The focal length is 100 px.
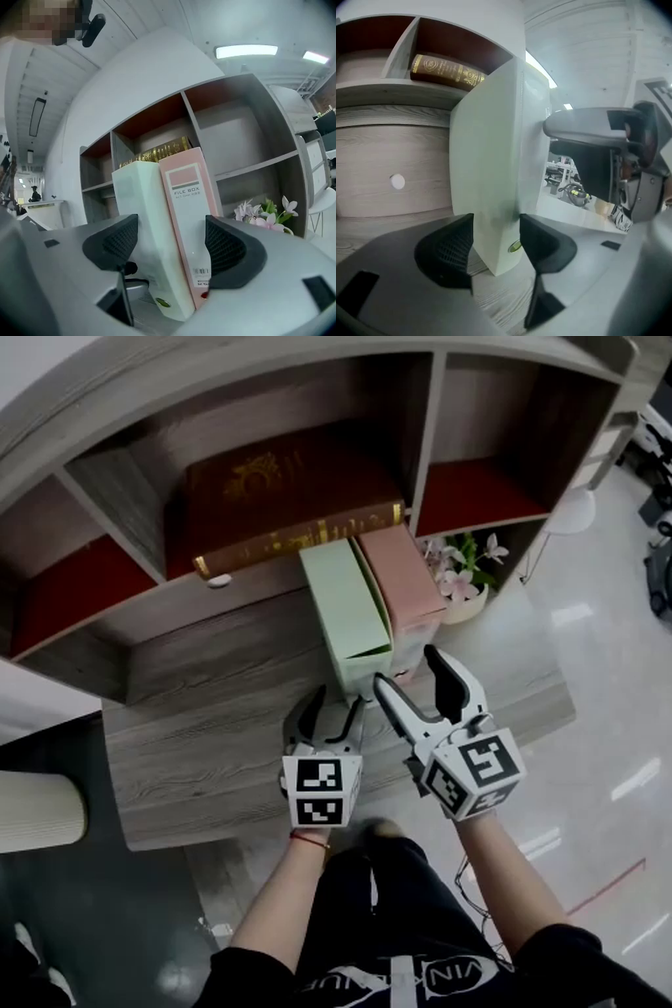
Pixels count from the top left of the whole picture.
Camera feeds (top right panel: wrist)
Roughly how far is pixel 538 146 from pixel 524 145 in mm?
20

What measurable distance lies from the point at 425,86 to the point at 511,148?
196 millimetres

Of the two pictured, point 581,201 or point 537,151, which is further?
point 581,201

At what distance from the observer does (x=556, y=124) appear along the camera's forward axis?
0.083 metres

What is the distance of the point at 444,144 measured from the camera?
0.892 ft

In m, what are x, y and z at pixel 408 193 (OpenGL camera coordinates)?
(-0.288, -0.079, -0.219)

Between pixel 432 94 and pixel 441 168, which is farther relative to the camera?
pixel 441 168

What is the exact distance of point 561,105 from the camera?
9.898ft

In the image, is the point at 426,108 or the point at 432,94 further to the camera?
the point at 426,108

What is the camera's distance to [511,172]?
3.60 inches

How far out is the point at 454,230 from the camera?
5.8 centimetres

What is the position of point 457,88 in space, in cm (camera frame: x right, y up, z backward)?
(-8.8, 15.8, -15.0)

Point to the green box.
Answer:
(494, 151)

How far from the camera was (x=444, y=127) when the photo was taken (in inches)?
9.95

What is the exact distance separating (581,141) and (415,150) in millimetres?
350

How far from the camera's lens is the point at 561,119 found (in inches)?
3.11

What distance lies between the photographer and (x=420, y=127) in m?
0.212

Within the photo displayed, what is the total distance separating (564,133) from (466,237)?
0.126m
